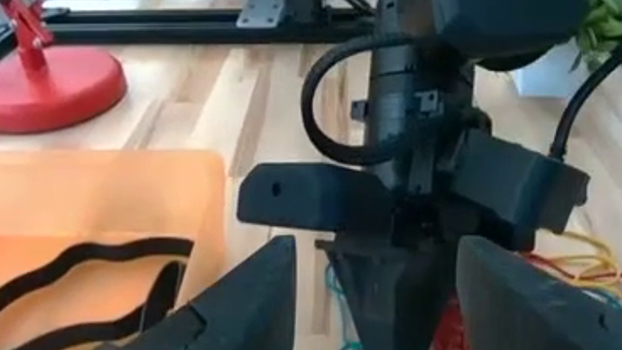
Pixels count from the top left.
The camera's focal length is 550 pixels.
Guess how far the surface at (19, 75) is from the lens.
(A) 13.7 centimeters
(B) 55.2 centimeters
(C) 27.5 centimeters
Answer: B
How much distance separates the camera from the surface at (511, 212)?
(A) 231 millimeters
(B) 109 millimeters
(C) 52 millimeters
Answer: A
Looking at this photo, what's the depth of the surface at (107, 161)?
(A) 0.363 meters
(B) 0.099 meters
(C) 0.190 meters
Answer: A
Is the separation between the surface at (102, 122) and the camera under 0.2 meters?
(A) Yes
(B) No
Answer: B
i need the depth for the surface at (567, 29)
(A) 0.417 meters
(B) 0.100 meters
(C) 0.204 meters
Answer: C
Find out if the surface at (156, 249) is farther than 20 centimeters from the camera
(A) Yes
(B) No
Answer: A
